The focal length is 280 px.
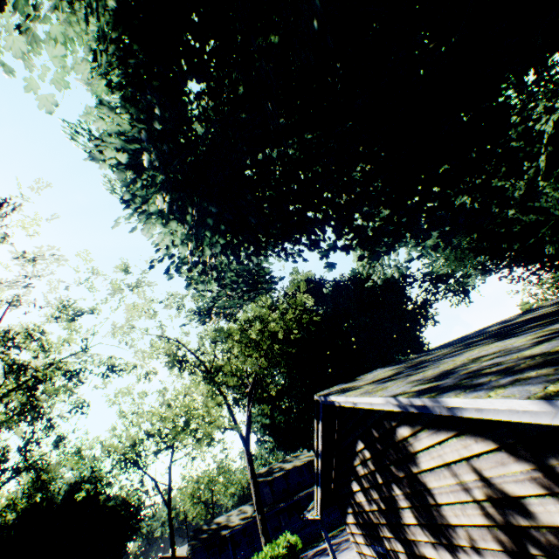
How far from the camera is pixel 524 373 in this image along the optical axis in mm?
2574

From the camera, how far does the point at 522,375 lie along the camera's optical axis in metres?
2.54

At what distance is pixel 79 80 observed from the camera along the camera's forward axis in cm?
663

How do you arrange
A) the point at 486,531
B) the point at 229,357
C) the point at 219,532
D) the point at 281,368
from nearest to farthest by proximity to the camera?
1. the point at 486,531
2. the point at 229,357
3. the point at 281,368
4. the point at 219,532

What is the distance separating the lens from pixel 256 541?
38000 mm

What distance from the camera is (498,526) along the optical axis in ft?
10.8

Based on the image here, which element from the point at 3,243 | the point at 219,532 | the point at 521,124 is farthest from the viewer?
the point at 219,532

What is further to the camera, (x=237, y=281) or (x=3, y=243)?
(x=3, y=243)

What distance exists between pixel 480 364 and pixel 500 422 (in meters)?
0.82

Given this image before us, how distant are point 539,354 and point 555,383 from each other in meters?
1.26

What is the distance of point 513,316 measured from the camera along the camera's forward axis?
8.46 meters

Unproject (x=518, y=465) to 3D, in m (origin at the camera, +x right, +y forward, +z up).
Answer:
(2.44, 2.85, -1.89)

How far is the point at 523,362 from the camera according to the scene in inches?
116

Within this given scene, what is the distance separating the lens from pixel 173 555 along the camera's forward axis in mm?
42188

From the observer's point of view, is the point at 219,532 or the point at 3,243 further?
the point at 219,532

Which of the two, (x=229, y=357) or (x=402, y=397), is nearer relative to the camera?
(x=402, y=397)

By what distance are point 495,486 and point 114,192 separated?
39.4 ft

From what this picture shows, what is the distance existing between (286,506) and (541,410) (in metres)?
50.2

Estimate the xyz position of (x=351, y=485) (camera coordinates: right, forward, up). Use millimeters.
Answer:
(1955, 7582, -5580)

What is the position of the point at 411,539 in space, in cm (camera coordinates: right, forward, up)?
(248, 525, -488)

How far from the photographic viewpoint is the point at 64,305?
16.1 m

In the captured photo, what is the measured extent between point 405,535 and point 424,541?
72 centimetres

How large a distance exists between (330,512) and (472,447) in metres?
49.2
